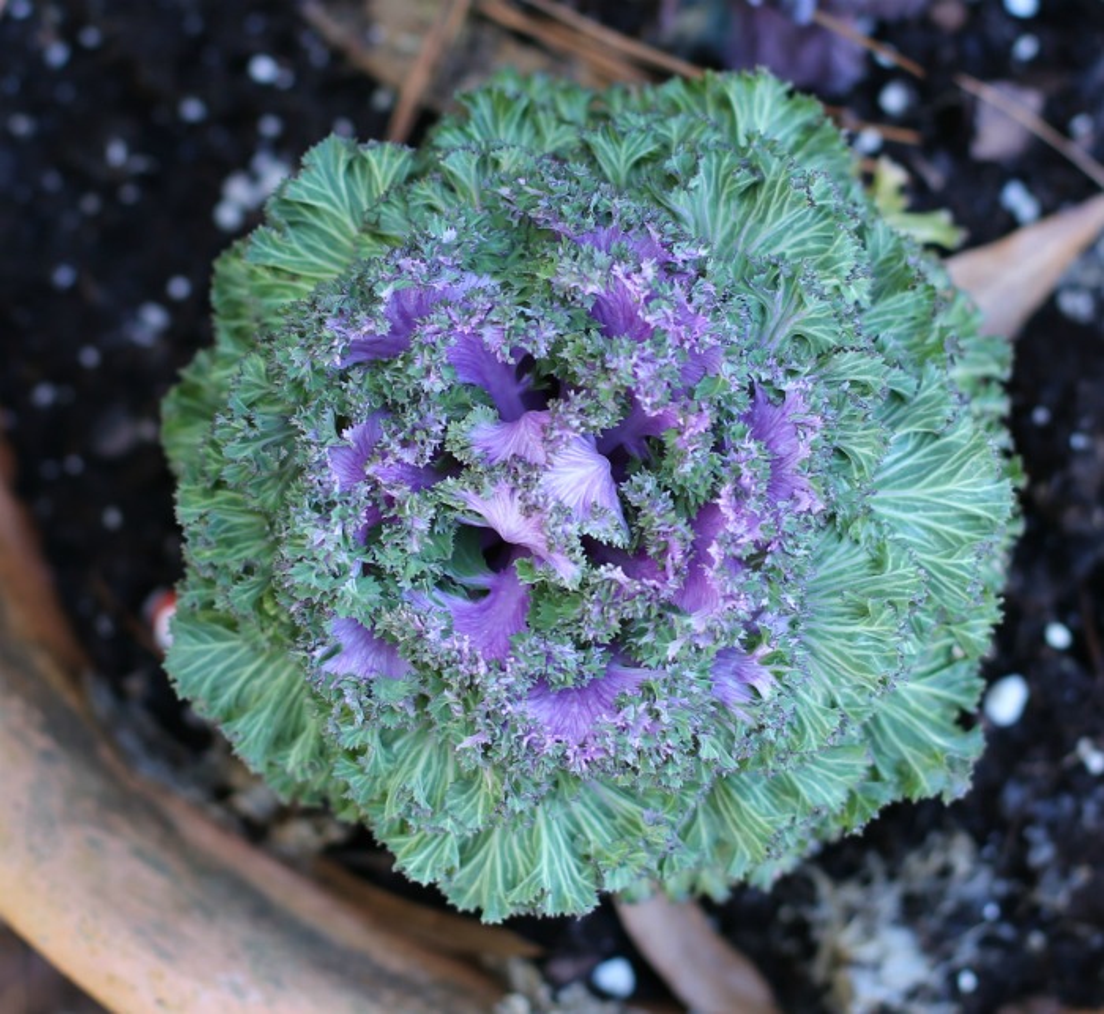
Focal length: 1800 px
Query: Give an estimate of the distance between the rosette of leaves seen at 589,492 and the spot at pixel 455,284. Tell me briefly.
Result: Roughly 6.6 cm in a straight line.
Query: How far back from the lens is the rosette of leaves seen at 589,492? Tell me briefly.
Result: Somewhere near 45.8 cm.
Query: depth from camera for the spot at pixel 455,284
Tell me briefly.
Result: It's roughly 47.0 cm from the lens.
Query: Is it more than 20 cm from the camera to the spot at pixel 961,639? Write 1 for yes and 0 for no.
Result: 1
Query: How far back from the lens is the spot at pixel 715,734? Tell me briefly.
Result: Somewhere near 48.4 cm.
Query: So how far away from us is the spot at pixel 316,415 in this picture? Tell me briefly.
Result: Roughly 47.6 cm.
